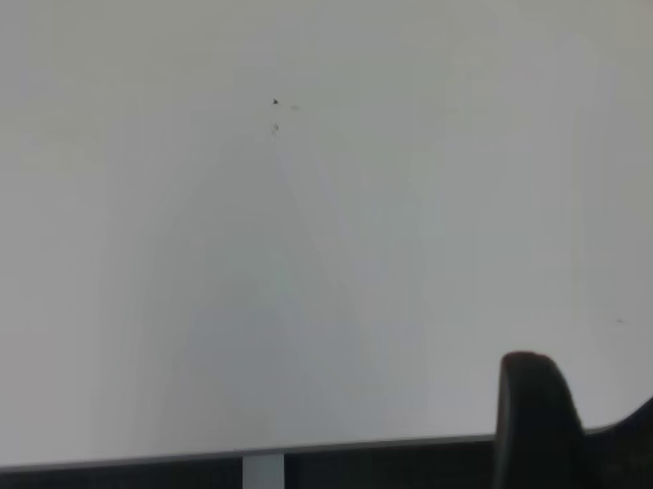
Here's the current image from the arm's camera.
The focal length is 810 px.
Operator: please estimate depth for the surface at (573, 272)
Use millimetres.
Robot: 500mm
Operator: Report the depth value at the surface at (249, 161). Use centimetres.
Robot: 55cm
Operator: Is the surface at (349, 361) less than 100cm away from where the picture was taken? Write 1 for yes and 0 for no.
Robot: 1
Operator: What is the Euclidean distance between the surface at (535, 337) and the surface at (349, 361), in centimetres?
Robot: 11cm
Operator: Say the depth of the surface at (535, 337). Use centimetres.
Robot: 48cm
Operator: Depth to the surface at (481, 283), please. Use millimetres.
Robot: 499mm
